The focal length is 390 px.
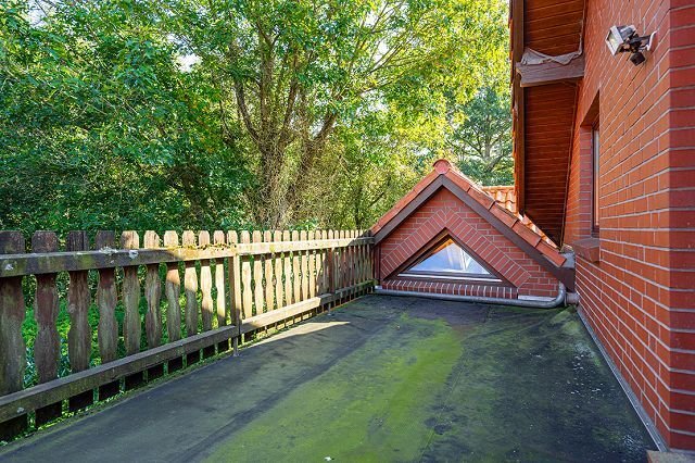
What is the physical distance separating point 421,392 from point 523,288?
3759 mm

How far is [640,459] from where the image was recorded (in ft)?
6.20

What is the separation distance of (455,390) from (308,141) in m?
7.80

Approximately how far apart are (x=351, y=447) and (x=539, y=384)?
1.61 metres

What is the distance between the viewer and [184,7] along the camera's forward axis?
6898 millimetres

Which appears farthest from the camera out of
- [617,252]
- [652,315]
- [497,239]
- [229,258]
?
[497,239]

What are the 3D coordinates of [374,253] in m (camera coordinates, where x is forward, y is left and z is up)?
(7.02, -0.48, -0.40)

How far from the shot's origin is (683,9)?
1.78m

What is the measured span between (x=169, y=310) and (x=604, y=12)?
462 centimetres

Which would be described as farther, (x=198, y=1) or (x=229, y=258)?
(x=198, y=1)

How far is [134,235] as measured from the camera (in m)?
3.02

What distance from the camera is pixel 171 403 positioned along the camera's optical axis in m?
2.63

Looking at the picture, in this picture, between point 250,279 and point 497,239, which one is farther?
point 497,239

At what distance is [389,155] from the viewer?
10.8m

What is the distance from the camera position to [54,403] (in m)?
2.40

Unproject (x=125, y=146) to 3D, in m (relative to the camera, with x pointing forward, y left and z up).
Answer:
(5.79, 3.30, 1.27)

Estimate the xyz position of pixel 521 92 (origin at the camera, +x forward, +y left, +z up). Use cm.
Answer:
(532, -238, 189)

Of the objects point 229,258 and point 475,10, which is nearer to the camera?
point 229,258

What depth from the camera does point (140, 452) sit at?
2.03m

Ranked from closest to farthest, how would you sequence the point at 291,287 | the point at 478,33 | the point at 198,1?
the point at 291,287, the point at 198,1, the point at 478,33

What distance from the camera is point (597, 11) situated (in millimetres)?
3811

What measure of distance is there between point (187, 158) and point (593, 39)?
6.69 metres

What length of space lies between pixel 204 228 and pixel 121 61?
3.36 metres
